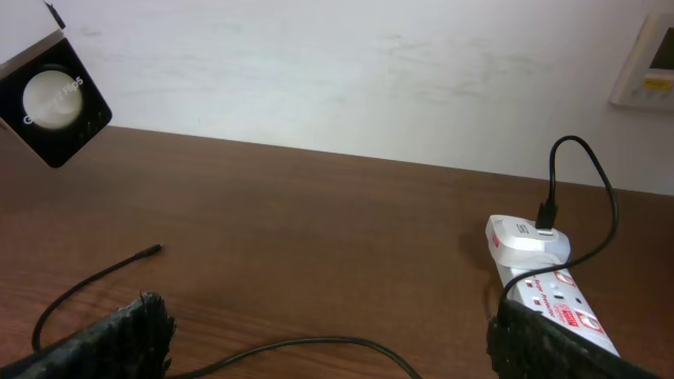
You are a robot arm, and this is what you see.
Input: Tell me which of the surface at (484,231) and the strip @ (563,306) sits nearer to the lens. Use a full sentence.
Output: Depth-wise, of the surface at (484,231) and the strip @ (563,306), the nearer is the strip @ (563,306).
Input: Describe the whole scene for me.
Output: A brown wood-grain table stands against a pale wall, with a white power strip and a plugged-in white adapter on its right side. A black cable runs from the adapter and another stretch of black cable lies across the table. Dark gripper fingers come in from the bottom corners, and a dark box with a pale round shape on it shows at the upper left.
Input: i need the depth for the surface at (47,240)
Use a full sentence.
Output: As far as I can tell, the surface at (47,240) is 373 mm from the camera.
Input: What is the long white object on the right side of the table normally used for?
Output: It is normally used to supply mains power to several plugged-in devices at once.
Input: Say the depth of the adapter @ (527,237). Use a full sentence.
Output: The depth of the adapter @ (527,237) is 339 mm.
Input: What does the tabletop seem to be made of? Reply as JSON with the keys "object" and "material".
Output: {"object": "tabletop", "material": "wood or wood-look laminate"}
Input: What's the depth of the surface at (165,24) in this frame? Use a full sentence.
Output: The distance between the camera and the surface at (165,24) comes out to 583 mm.
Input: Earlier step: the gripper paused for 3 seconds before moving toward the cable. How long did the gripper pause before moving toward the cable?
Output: The gripper paused for 3 seconds.
